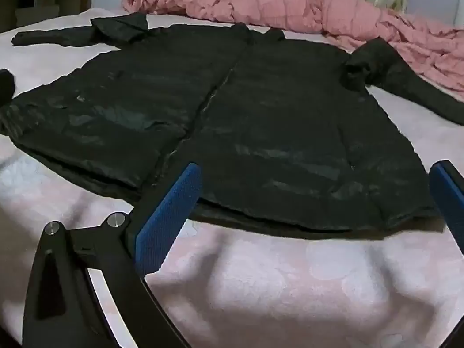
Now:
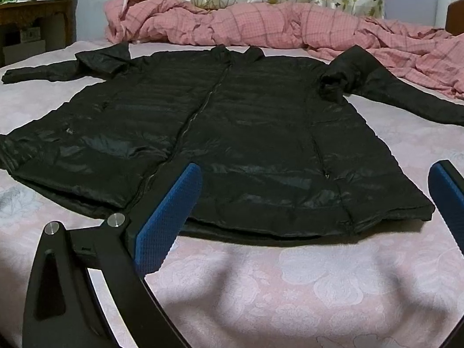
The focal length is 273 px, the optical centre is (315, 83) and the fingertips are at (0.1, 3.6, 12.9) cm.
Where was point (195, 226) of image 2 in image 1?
[219, 212]
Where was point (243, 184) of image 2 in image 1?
[268, 169]
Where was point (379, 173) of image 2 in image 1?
[405, 168]
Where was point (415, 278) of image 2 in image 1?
[439, 278]
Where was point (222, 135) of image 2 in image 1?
[245, 115]
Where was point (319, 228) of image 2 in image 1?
[350, 221]
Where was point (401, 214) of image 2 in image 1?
[430, 213]
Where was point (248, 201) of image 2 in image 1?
[274, 188]
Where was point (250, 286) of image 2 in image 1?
[276, 280]
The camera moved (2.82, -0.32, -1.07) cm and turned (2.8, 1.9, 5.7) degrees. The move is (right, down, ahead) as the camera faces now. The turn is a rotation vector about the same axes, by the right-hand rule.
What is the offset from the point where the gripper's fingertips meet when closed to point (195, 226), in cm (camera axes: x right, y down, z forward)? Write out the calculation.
In image 1: (219, 212)
Lens distortion: too large to triangulate
Depth by eye ~ 18.4 cm
Right of the camera ~ -9.7 cm
Down from the camera ~ 11.7 cm
From the fingertips = (right, down, depth) - fingertips = (-9.7, 11.7, 18.4) - (0.1, 3.6, 12.9) = (-9.8, 8.1, 5.5) cm
Is that point where the fingertips would close? no
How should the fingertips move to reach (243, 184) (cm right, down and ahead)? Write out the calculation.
In image 1: (268, 169)
Lens distortion: too large to triangulate
Depth by eye ~ 24.5 cm
Right of the camera ~ -7.0 cm
Down from the camera ~ 9.8 cm
From the fingertips = (right, down, depth) - fingertips = (-7.0, 9.8, 24.5) - (0.1, 3.6, 12.9) = (-7.1, 6.2, 11.6) cm
Is that point where the fingertips would close? no
